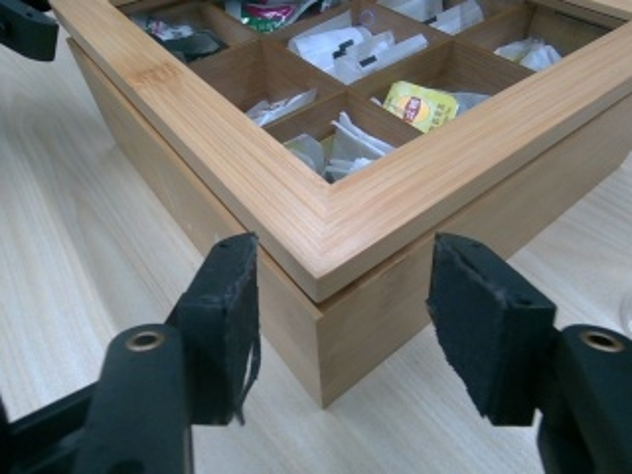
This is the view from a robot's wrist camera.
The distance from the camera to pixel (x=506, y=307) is 3 inches.
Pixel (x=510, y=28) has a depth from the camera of 9 inches.
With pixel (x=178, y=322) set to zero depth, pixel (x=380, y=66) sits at 5 inches.
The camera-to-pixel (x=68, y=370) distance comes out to 7 inches.
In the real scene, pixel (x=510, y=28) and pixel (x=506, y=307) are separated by 9 inches, point to point.
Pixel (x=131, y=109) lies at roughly 7 inches from the camera.
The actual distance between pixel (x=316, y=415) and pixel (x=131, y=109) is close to 6 inches.
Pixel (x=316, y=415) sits 7 inches from the camera.
